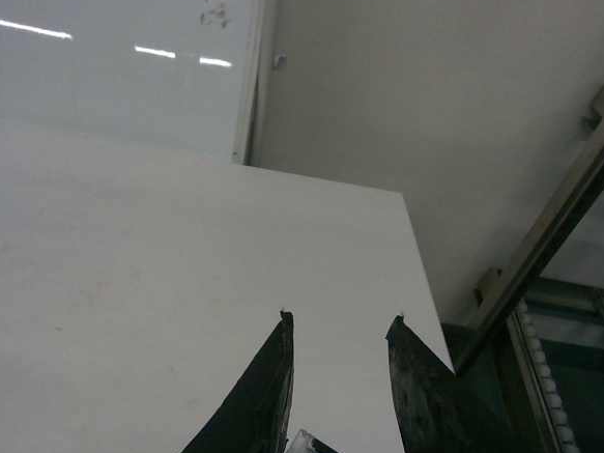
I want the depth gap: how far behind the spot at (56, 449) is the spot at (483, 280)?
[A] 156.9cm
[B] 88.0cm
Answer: B
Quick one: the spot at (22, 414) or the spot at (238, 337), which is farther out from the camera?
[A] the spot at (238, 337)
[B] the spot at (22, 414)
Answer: A
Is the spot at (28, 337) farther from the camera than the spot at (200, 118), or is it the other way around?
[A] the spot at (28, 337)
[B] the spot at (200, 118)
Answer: B
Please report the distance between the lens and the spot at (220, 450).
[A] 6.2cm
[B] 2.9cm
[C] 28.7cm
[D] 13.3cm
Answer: A
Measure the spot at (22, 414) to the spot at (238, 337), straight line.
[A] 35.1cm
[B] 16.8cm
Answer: B
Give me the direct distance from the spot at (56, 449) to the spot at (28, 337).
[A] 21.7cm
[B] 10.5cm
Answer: B
